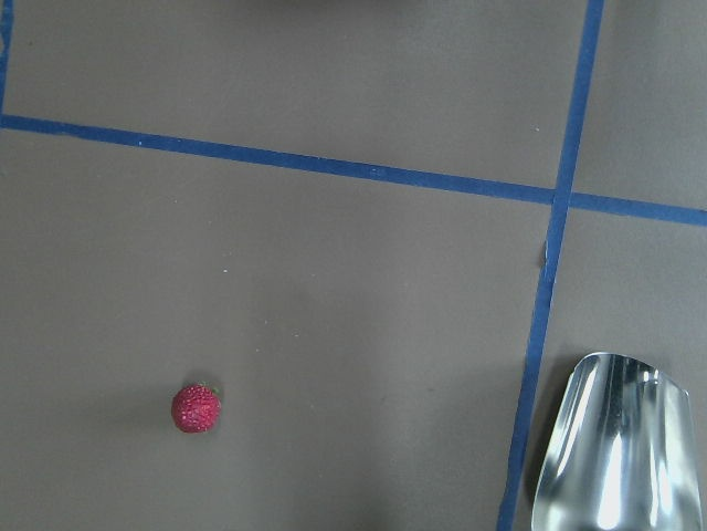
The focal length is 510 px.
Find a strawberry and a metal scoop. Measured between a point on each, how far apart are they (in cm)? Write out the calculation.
Strawberry: at (194, 404), depth: about 33.4 cm
Metal scoop: at (620, 467), depth: about 31.5 cm
Offset in the image plane: about 27.1 cm
Depth offset = 33.4 - 31.5 = 1.9 cm
Straight-line distance = sqrt(offset in the image plane^2 + depth offset^2) = sqrt(27.1^2 + 1.9^2) = 27.2 cm
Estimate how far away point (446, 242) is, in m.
0.336
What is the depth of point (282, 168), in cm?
34.5
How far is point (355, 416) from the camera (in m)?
0.346
